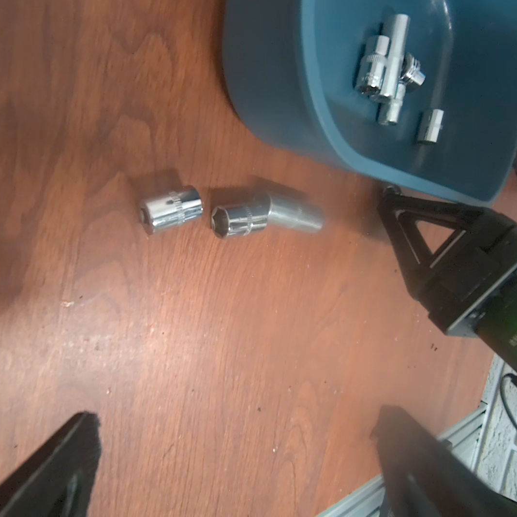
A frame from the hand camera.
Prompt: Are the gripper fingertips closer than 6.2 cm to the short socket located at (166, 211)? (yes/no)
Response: no

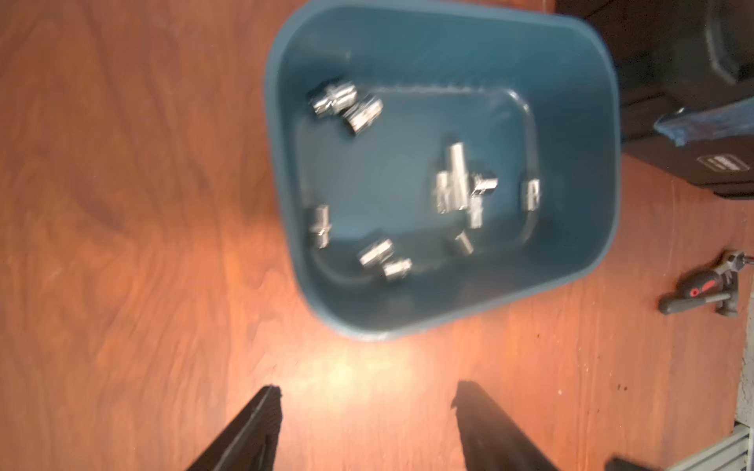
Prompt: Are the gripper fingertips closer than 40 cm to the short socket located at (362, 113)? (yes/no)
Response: yes

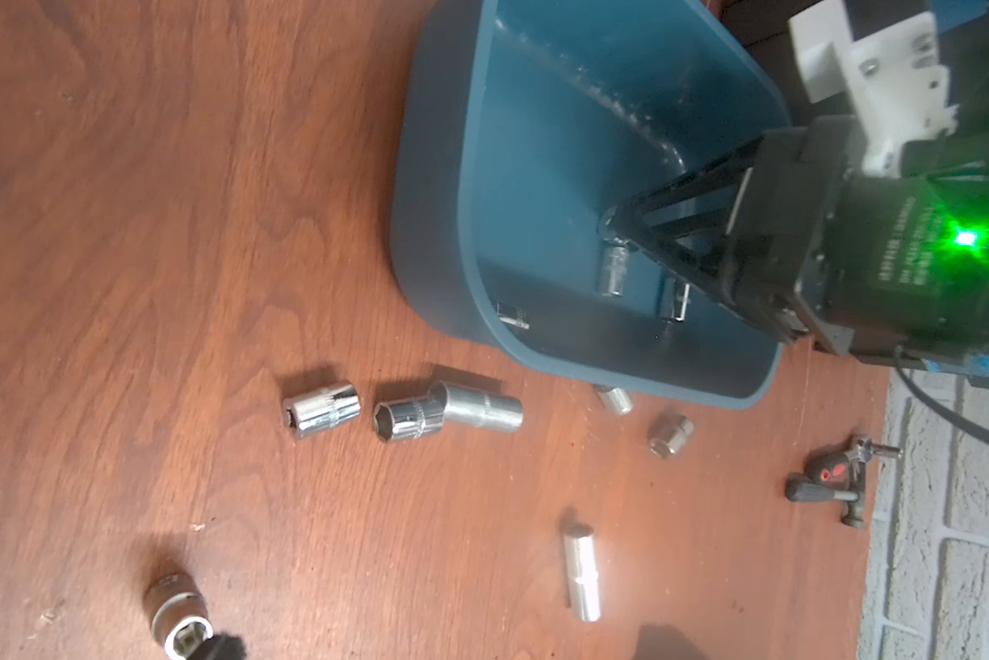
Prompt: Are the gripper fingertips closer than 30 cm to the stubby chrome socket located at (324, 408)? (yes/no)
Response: yes

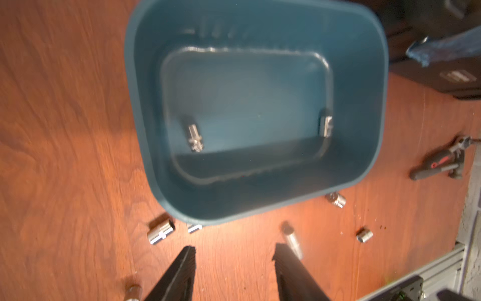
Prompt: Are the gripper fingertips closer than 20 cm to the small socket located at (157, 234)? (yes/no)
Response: yes

